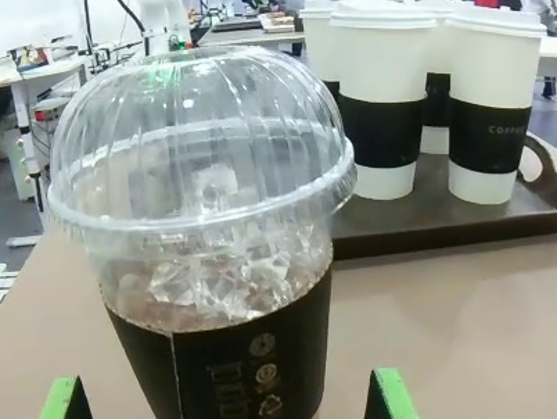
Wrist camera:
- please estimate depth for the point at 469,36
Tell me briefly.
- About 36.5 centimetres from the camera.
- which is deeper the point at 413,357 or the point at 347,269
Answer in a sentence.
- My answer is the point at 347,269.
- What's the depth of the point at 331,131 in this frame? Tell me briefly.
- Approximately 14.0 centimetres.
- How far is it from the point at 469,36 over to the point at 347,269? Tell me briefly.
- Around 20.8 centimetres.
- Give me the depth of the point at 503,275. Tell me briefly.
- 33.7 centimetres from the camera.
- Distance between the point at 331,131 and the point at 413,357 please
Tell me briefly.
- 18.0 centimetres
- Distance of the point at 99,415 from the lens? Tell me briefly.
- 24.1 centimetres.
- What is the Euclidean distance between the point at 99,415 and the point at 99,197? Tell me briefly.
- approx 17.4 centimetres
